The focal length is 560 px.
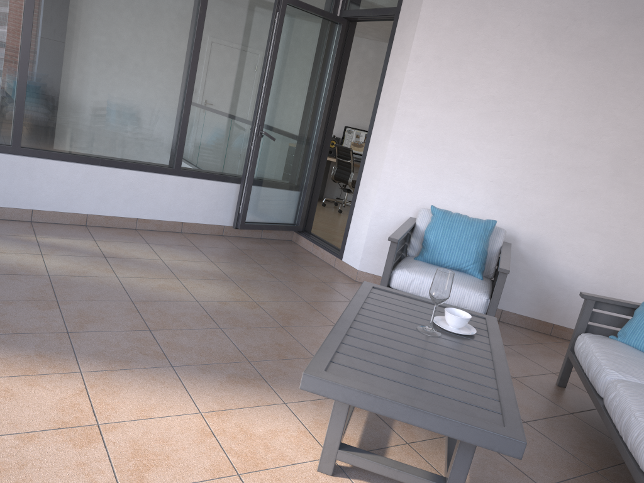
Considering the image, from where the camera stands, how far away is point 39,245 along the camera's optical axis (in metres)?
3.85

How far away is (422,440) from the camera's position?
2463 mm

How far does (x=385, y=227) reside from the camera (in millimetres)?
4563

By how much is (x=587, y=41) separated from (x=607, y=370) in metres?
2.47

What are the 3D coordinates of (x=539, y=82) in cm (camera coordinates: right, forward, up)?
(160, 412, 117)

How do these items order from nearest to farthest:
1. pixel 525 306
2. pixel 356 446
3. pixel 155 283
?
pixel 356 446, pixel 155 283, pixel 525 306

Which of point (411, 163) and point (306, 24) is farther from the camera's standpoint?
point (306, 24)

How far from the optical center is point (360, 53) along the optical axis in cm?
908

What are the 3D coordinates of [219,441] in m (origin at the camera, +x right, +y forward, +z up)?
(-0.39, 2.13, -0.77)

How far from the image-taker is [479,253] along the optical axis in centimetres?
395

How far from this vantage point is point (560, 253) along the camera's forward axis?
428cm

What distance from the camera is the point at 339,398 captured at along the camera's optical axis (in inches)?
70.0

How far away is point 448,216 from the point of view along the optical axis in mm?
4057

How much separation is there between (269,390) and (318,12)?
11.4 ft

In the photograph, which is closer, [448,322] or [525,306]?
[448,322]

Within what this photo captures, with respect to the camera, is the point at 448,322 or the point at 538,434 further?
the point at 538,434

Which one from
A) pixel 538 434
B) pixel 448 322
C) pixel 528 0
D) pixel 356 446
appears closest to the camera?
pixel 356 446

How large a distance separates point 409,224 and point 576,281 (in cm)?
138

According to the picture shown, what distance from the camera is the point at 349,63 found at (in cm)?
915

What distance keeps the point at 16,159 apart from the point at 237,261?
181 cm

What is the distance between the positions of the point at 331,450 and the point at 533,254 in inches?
113

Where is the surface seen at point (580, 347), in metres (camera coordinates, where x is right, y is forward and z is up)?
(1.47, 3.17, -0.60)

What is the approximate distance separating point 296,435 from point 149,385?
676 millimetres
